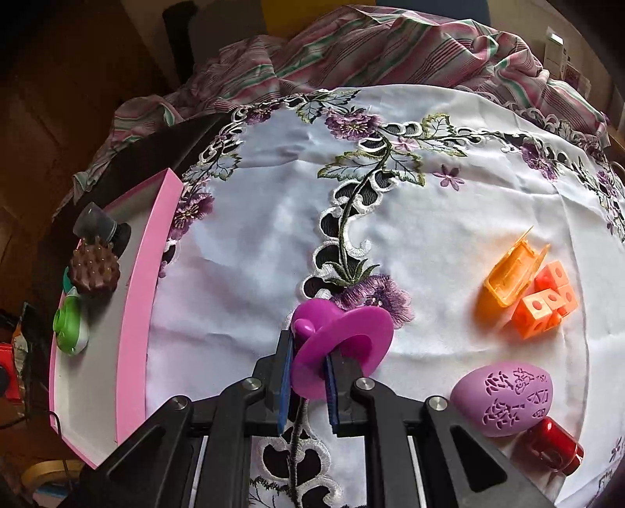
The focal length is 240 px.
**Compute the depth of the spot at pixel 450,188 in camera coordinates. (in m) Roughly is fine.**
It's roughly 0.17 m from the lens.

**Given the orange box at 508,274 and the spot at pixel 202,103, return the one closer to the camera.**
The orange box at 508,274 is in front.

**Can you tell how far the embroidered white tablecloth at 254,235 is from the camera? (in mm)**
Looks like 187 mm.

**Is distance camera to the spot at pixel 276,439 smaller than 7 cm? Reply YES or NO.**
NO

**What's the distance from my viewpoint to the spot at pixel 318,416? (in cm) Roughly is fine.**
Looks like 12 cm.

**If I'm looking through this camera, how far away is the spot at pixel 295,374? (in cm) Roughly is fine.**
10 cm, roughly.

